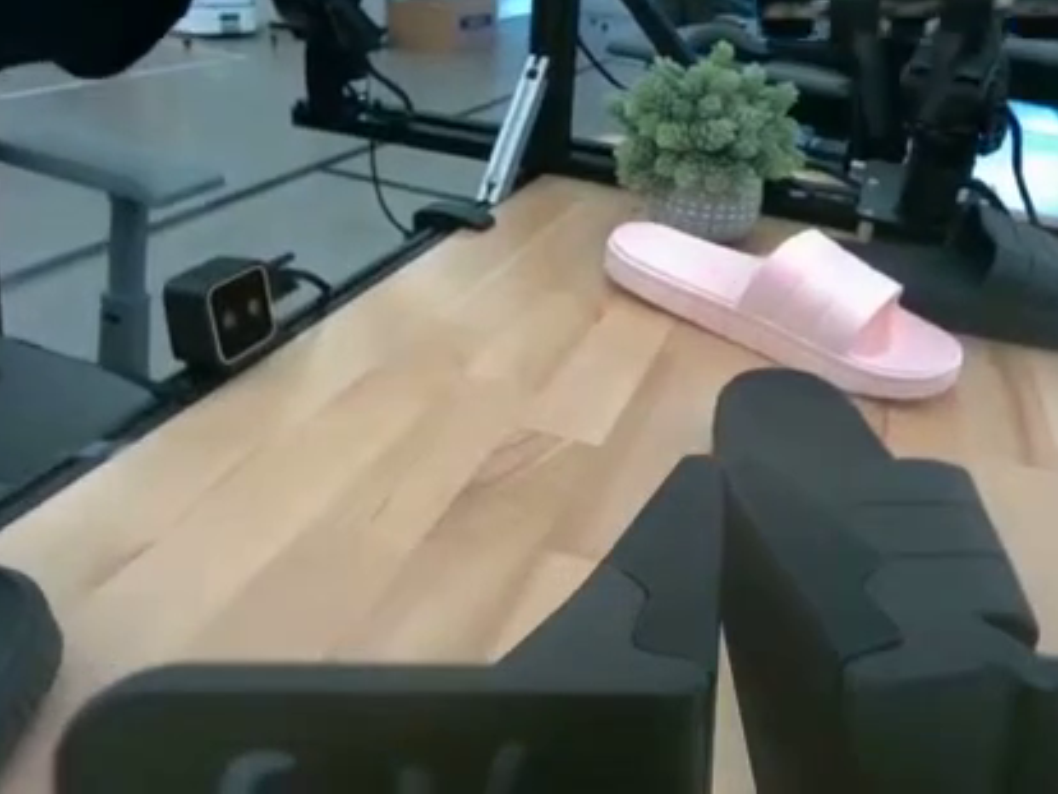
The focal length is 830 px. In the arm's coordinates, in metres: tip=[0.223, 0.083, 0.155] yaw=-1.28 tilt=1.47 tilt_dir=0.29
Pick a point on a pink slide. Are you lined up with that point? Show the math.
Pink slide: pixel (783, 297)
Spot straight below the gripper: below the picture
Gap right in the picture ≈ 0.081 m
Gap up in the picture ≈ 0.376 m
Picture right, in the arm's axes = (cos(yaw), sin(yaw)) = (cos(-1.28), sin(-1.28)) = (0.287, -0.958)
Picture up, in the arm's axes = (-sin(yaw), cos(yaw)) = (0.958, 0.287)
Move = gap right · picture right + gap up · picture up = 0.081 · (0.287, -0.958) + 0.376 · (0.958, 0.287) = (0.383, 0.030) m
Goal = tip + move = (0.223, 0.083) + (0.383, 0.030) = (0.606, 0.113) m
Distance to move = √(0.383² + 0.030²) = 0.384 m
Lined up (within 0.02 m)? 0.384 ≥ 0.02, so no
